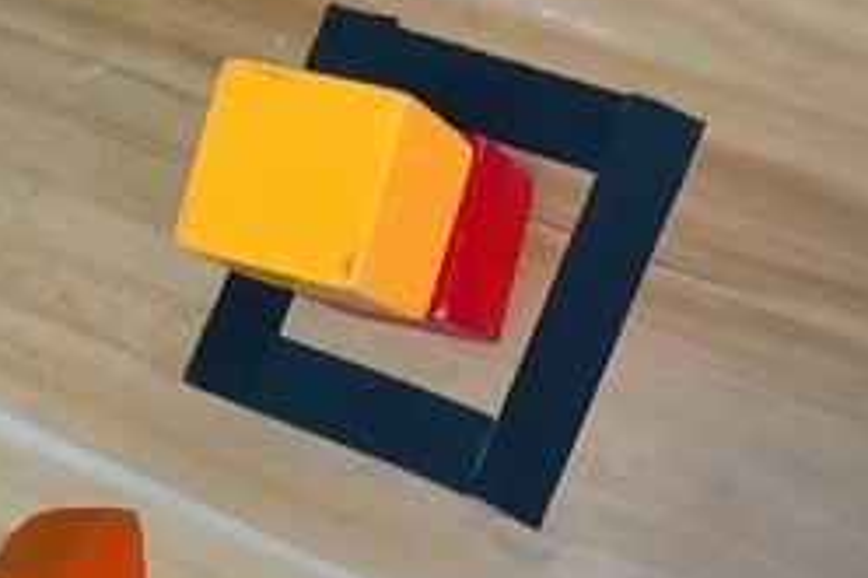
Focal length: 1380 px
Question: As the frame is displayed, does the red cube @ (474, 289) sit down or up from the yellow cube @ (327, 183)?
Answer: down

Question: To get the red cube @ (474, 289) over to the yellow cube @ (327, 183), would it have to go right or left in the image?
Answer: left

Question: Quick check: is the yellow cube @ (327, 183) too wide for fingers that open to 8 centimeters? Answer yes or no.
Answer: no

